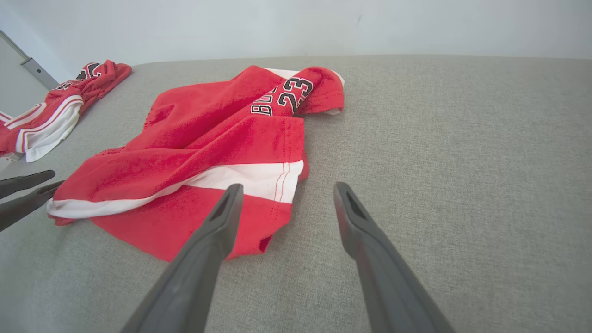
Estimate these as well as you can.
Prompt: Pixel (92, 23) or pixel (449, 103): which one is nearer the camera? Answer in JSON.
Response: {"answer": "pixel (449, 103)"}

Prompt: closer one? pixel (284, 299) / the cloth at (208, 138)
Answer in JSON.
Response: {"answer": "pixel (284, 299)"}

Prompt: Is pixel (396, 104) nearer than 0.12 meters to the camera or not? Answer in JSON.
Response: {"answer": false}

